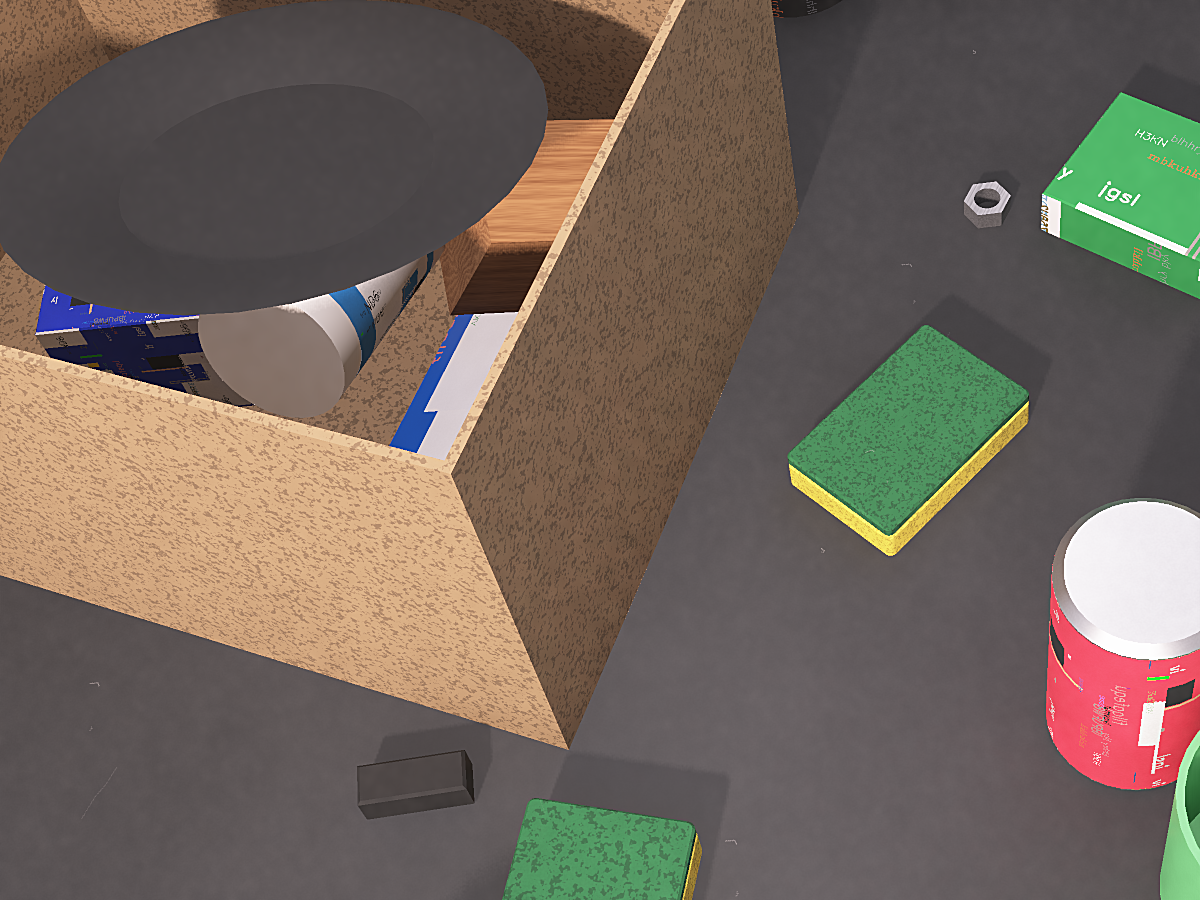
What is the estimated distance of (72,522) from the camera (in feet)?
2.774

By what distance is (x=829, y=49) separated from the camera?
1.039 meters

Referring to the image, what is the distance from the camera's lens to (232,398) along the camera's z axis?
3.166ft

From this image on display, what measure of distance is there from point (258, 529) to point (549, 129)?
21.9 cm

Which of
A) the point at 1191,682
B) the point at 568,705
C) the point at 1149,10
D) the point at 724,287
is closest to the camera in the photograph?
the point at 1191,682

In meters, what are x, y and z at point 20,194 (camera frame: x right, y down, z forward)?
(-0.236, -0.104, 0.816)

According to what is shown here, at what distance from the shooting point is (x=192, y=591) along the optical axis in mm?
861

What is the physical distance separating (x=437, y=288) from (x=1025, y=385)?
29.0cm

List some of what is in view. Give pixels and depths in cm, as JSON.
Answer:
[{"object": "block", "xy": [415, 784], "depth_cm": 83.0}, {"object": "nut", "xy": [987, 195], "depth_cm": 96.4}]

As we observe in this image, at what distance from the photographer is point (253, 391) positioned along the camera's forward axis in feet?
2.667

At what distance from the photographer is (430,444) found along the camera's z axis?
884 mm

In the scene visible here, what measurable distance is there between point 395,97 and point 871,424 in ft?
0.824

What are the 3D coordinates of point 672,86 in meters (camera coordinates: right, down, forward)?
(0.028, -0.141, 0.776)

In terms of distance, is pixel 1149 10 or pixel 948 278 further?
pixel 1149 10

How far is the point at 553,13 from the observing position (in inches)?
36.23

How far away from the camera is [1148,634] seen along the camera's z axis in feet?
2.292

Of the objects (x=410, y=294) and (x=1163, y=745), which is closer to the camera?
(x=1163, y=745)

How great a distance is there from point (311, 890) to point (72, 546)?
0.183m
